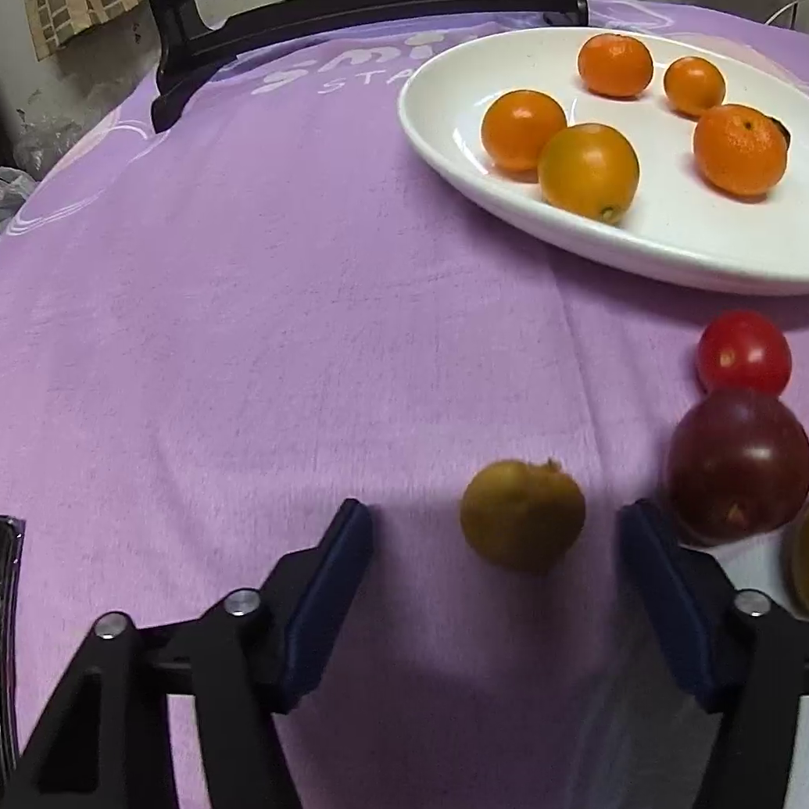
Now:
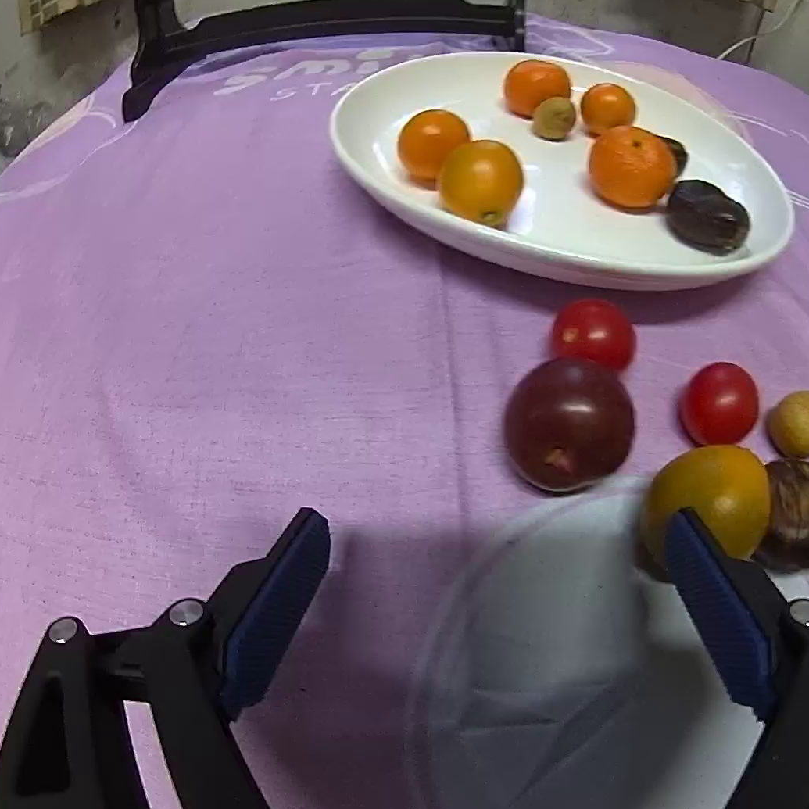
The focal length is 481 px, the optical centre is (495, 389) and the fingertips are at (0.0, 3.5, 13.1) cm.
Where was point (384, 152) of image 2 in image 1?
[467, 141]
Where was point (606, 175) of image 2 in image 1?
[718, 160]
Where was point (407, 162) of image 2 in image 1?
[495, 152]
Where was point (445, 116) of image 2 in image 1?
[536, 96]
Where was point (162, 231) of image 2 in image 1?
[212, 249]
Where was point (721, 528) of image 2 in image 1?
out of view
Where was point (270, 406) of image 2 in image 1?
[372, 462]
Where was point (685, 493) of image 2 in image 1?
out of view
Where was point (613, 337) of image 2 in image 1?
[770, 356]
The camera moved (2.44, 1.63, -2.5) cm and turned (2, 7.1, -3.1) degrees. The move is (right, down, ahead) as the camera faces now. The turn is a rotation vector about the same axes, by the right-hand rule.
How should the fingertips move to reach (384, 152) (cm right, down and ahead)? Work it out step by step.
In image 1: (467, 141)
Lens distortion: too large to triangulate
Estimated depth ≈ 22.8 cm
Right of the camera ≈ -5.9 cm
Down from the camera ≈ -12.6 cm
Offset = (right, down, depth) − fingertips = (-5.9, -12.6, 22.8) − (0.0, 3.5, 13.1) = (-5.9, -16.1, 9.7) cm
Between the fingers? no
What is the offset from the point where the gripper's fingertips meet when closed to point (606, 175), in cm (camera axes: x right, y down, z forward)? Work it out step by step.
In image 1: (718, 160)
Lens distortion: too large to triangulate
Estimated depth ≈ 21.1 cm
Right of the camera ≈ 5.4 cm
Down from the camera ≈ -10.3 cm
Offset = (right, down, depth) − fingertips = (5.4, -10.3, 21.1) − (0.0, 3.5, 13.1) = (5.4, -13.8, 8.0) cm
Between the fingers? no
